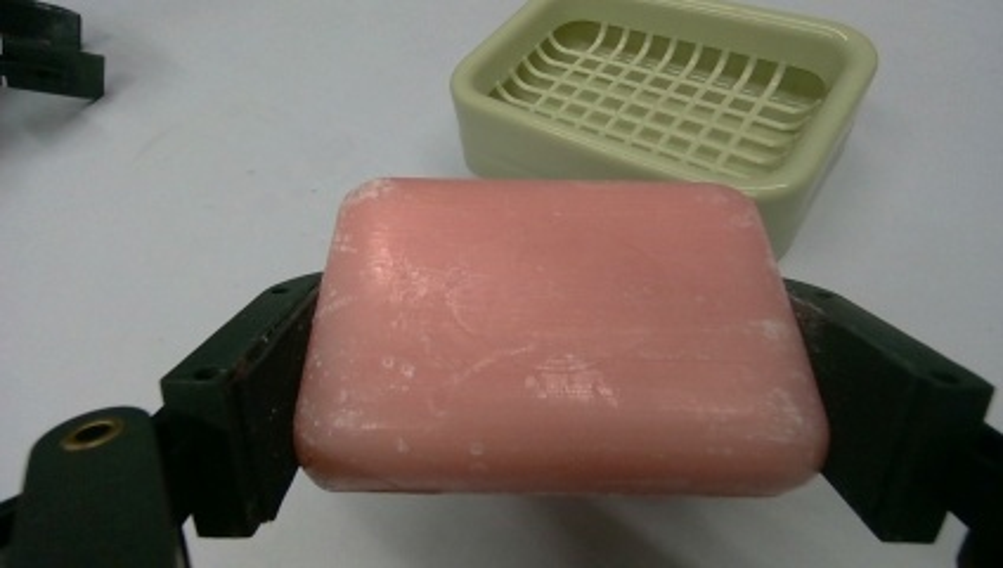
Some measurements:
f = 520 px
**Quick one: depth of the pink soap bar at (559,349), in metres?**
0.070 metres

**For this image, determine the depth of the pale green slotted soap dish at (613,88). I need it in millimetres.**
194 millimetres

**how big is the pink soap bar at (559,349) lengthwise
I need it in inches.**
2.7 inches

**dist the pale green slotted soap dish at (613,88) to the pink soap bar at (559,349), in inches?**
6.0 inches

